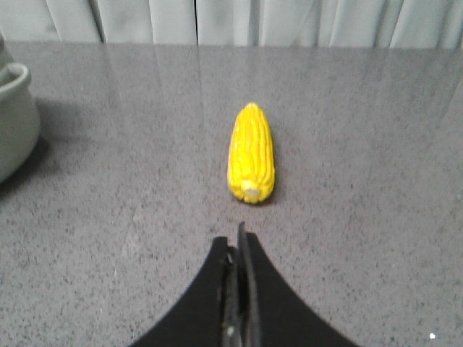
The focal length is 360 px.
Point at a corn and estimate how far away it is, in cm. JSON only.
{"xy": [251, 169], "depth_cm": 36.4}
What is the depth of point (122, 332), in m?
0.283
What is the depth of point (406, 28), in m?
0.687
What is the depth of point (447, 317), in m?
0.292
